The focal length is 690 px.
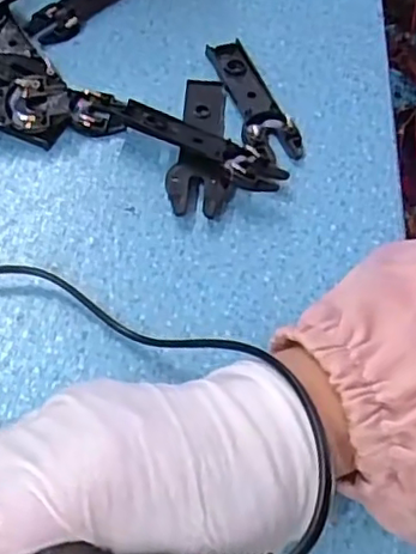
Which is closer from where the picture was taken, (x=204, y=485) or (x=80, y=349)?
(x=204, y=485)

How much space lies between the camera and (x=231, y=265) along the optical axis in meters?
0.320

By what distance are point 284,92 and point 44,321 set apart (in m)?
0.186

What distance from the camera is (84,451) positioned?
19.9 centimetres

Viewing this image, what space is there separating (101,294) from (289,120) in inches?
5.51

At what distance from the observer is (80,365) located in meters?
0.291

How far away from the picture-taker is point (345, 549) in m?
0.261

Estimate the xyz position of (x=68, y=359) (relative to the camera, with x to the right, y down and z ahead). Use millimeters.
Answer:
(-59, 35, 291)

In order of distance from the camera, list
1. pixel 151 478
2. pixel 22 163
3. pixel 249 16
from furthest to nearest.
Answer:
pixel 249 16 > pixel 22 163 > pixel 151 478

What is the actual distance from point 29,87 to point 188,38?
0.109 meters

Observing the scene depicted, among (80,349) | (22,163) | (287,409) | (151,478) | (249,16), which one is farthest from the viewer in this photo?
(249,16)

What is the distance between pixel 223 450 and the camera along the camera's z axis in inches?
8.57

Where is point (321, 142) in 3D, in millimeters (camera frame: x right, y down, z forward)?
(60, -71, 362)

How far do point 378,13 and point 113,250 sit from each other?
23.3cm

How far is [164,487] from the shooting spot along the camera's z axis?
8.01 inches

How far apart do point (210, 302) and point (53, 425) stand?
11.5cm

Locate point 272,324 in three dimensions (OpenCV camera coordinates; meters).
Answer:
(0.028, 0.020, 0.306)

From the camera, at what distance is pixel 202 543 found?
20.7 centimetres

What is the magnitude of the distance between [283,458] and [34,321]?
0.131 meters

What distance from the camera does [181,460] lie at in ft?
0.687

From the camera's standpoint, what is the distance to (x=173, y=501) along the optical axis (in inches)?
8.01

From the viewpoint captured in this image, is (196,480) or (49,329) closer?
(196,480)

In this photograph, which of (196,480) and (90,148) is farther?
(90,148)
